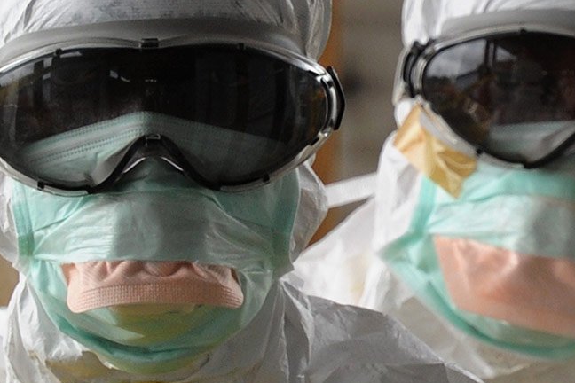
**The green surgical mask seen at x=157, y=237 and the goggle lens seen at x=153, y=113: distance?
A. 0.11 m
B. 0.21 m
C. 0.03 m
D. 0.06 m**
D. 0.06 m

**camera to the green surgical mask seen at x=157, y=237 distance pls
A. 1.23 m
B. 0.64 m
C. 0.18 m
D. 0.34 m**
A. 1.23 m

**Estimate depth: the goggle lens seen at x=153, y=113.
A. 2.28 m
B. 1.24 m**
B. 1.24 m

